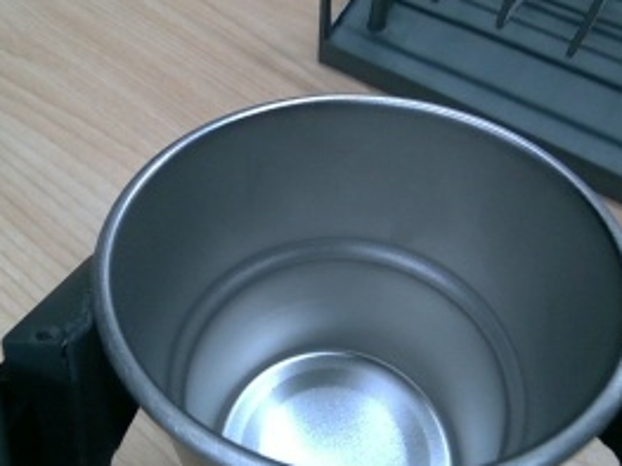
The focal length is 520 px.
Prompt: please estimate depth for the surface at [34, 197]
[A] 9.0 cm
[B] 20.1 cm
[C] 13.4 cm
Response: B

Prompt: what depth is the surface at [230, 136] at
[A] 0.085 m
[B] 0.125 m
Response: A

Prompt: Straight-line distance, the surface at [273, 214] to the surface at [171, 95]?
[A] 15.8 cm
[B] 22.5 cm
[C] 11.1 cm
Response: A

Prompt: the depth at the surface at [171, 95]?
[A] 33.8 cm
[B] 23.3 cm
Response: B

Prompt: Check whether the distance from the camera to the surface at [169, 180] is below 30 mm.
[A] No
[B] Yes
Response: A

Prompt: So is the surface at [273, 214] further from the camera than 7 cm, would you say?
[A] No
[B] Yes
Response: B

